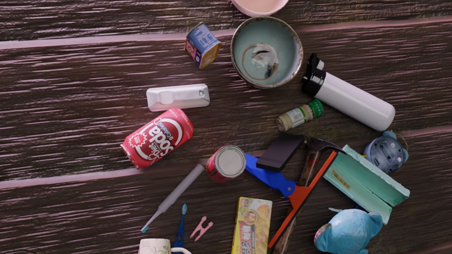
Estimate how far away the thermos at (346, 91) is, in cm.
114.9
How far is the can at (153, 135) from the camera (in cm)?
102.2
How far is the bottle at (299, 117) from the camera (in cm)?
112.3
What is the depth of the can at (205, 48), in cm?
105.2
